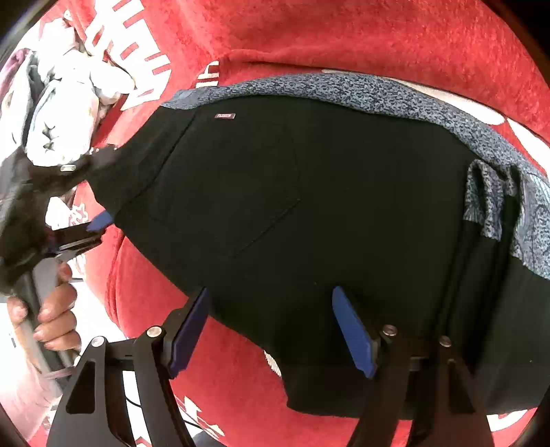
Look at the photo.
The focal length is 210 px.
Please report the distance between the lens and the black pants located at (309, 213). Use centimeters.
12.0 cm

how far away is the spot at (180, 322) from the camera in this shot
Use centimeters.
7.9 cm

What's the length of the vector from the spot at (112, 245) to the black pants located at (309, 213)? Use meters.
0.307 m

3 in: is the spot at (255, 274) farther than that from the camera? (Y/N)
Y

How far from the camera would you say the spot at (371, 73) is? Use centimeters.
13.4 cm

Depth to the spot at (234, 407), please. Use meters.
0.139 m

